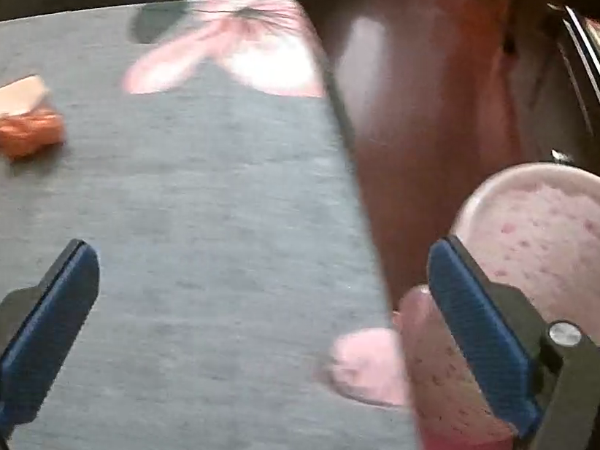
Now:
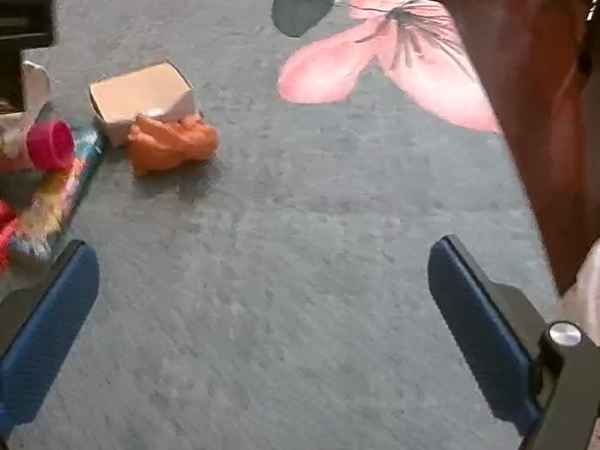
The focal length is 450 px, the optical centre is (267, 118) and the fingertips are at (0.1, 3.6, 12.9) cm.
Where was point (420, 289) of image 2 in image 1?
[218, 227]
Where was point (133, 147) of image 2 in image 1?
[0, 138]
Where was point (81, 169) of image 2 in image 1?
out of view
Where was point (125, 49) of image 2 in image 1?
[12, 71]
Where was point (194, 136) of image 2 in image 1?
[40, 124]
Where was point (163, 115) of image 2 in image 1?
[25, 113]
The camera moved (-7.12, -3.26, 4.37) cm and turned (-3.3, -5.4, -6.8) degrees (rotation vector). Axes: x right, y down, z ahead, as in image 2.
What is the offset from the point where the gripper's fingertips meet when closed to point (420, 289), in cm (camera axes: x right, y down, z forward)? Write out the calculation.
Same point in image 1: (218, 227)
Lens distortion: too large to triangulate
Depth by eye ≈ 16.8 cm
Right of the camera ≈ 6.3 cm
Down from the camera ≈ 7.1 cm
Offset = (right, down, depth) − fingertips = (6.3, 7.1, 16.8) − (0.1, 3.6, 12.9) = (6.2, 3.5, 3.9) cm
If I closed now, would that point be between the fingertips? no
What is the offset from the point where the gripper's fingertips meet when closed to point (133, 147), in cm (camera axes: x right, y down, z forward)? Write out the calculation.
Same point in image 1: (0, 138)
Lens distortion: too large to triangulate
Depth by eye ≈ 19.8 cm
Right of the camera ≈ -6.1 cm
Down from the camera ≈ 1.3 cm
Offset = (right, down, depth) − fingertips = (-6.1, 1.3, 19.8) − (0.1, 3.6, 12.9) = (-6.2, -2.3, 6.9) cm
If I closed now, would that point be between the fingertips? no
